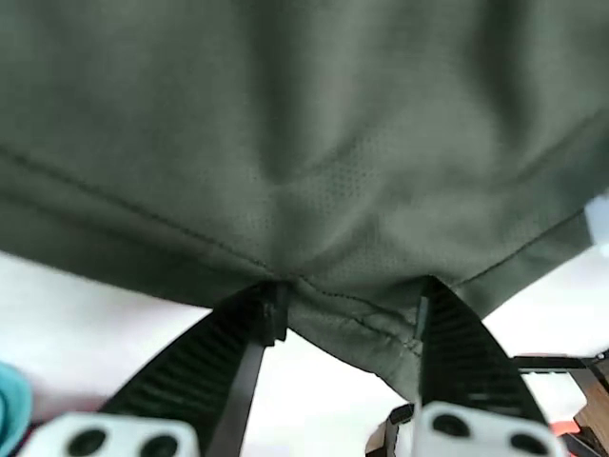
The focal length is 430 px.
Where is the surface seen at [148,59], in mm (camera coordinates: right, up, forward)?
(-29, 32, 82)

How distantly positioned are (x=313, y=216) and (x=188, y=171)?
0.031m

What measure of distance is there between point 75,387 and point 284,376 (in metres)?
0.072

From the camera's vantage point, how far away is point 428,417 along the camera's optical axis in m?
0.079

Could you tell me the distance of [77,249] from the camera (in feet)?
0.334

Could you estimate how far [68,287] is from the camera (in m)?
0.111

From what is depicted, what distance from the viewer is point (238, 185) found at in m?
0.099

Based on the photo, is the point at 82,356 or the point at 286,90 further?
the point at 82,356

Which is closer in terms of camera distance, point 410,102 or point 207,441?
point 207,441

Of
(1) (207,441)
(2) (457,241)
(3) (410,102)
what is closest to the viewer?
(1) (207,441)

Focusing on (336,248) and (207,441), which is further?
(336,248)

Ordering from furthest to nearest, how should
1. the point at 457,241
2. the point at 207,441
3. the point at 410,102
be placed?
the point at 457,241 → the point at 410,102 → the point at 207,441

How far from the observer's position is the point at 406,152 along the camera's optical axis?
4.05 inches

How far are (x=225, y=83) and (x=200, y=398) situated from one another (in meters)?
0.063

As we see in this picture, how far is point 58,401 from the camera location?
0.480 feet

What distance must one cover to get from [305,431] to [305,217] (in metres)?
0.158

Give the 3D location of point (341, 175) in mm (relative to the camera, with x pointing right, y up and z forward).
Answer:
(9, 13, 101)

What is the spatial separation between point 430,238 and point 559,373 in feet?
0.539

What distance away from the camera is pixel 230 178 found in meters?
0.097

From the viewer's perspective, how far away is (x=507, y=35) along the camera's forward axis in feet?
0.303

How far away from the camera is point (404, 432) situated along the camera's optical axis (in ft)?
0.790

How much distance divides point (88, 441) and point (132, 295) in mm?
50

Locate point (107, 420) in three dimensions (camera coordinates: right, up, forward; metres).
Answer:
(-0.035, -0.034, 0.077)
